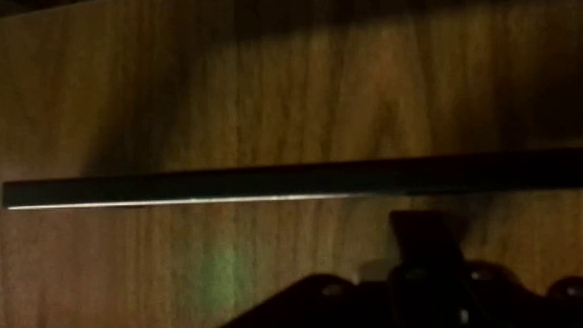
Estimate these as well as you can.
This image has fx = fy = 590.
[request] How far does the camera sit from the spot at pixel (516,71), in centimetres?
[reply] The depth is 17.4 centimetres.
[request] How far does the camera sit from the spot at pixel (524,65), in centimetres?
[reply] The depth is 17.3 centimetres.
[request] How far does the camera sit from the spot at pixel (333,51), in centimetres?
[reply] The depth is 19.6 centimetres.
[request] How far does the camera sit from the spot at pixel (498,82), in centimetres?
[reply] The depth is 17.5 centimetres.
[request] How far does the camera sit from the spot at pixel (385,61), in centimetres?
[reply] The depth is 18.9 centimetres.
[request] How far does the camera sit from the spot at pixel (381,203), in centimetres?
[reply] The depth is 18.6 centimetres.
